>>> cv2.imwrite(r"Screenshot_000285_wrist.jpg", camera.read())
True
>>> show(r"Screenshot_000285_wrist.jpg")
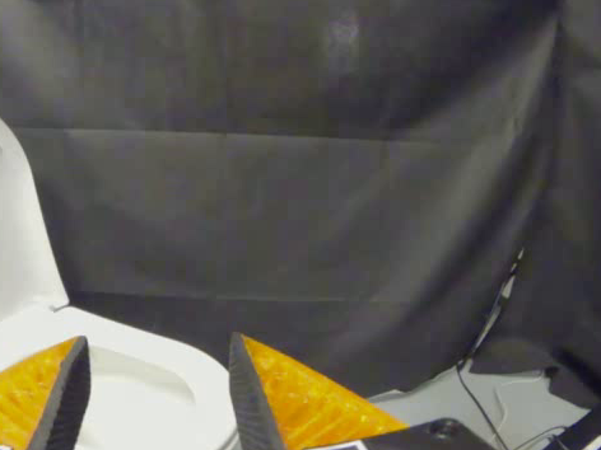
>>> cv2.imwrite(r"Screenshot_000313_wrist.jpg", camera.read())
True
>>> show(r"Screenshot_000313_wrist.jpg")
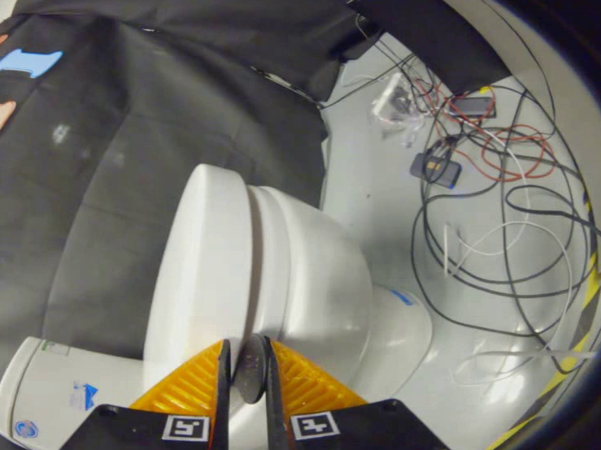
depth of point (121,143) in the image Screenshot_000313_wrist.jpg 56.8 cm
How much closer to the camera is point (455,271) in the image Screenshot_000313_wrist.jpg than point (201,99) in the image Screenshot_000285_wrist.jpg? 29.0 cm
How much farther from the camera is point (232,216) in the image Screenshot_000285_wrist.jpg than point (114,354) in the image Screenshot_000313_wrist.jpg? 29.6 cm
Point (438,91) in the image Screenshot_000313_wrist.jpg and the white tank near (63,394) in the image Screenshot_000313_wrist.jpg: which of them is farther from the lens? point (438,91) in the image Screenshot_000313_wrist.jpg
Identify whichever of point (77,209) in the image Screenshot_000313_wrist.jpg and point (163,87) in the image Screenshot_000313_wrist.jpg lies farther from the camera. point (163,87) in the image Screenshot_000313_wrist.jpg
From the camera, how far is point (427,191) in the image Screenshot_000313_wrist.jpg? 51.1 cm
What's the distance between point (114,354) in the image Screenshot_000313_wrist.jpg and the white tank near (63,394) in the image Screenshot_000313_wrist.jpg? 31.3 cm
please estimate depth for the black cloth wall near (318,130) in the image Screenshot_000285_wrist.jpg 74.5 cm
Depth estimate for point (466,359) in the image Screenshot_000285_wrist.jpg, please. 100.5 cm
